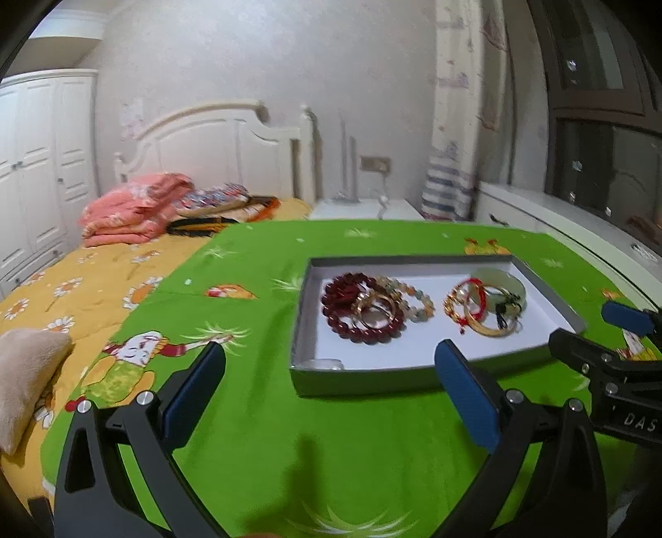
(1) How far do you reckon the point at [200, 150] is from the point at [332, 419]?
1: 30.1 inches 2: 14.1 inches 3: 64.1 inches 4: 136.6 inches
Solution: 3
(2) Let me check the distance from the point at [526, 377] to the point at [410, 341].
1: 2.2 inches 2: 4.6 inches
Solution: 2
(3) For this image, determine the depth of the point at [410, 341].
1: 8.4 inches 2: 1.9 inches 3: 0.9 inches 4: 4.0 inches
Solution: 1
